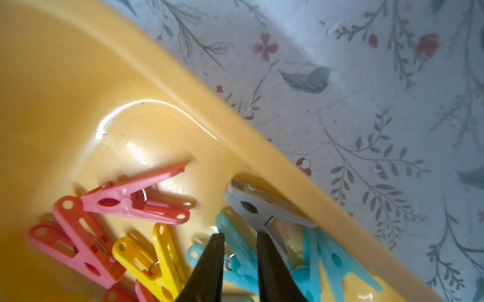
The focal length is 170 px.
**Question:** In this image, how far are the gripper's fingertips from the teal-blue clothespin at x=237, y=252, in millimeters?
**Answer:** 12mm.

